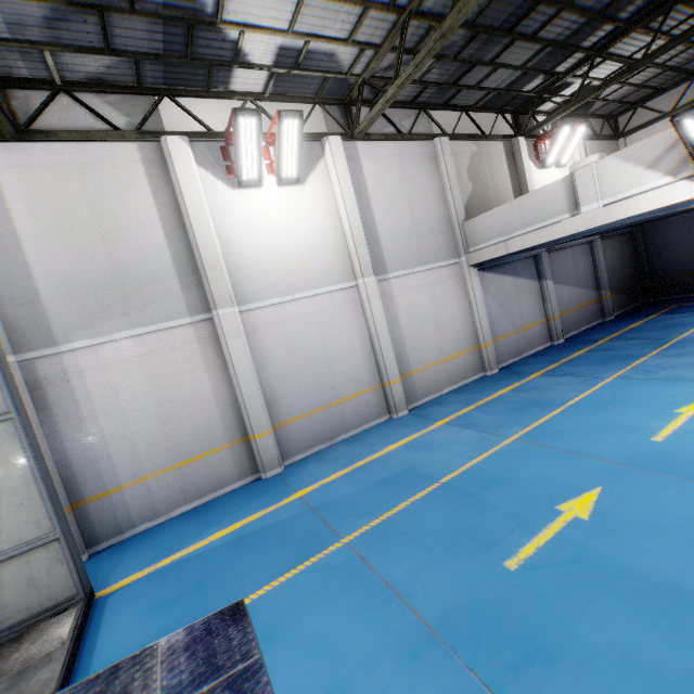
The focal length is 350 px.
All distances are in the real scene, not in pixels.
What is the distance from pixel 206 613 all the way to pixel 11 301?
6.44 m

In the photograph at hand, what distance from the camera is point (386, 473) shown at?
704 cm

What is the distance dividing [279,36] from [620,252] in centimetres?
1740

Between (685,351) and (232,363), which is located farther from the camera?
(685,351)

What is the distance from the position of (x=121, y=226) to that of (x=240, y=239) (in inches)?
94.8

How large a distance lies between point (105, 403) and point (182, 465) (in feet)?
6.69

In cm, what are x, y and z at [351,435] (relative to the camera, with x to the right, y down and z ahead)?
(14, 246, 964)

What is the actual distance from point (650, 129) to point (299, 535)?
21975 mm

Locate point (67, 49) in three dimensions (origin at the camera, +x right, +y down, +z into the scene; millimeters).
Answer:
(-4976, -5304, 6184)

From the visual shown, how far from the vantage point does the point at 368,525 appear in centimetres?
553

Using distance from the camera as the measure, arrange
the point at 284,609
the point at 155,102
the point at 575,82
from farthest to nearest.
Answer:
the point at 575,82
the point at 155,102
the point at 284,609

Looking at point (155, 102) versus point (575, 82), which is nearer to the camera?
point (155, 102)

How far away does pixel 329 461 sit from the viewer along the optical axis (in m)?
8.34

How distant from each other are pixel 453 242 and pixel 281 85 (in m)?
6.71

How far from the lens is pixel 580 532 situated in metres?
4.30

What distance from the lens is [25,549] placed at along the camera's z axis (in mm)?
4930

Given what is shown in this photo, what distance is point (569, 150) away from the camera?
13.9 metres

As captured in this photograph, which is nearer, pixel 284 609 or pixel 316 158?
pixel 284 609

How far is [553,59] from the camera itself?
10602 millimetres

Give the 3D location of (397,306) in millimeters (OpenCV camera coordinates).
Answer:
(1522, -1228, 10477)

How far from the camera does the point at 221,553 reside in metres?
5.79

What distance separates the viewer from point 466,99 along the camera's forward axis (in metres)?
11.6

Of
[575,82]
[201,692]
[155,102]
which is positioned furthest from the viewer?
[575,82]
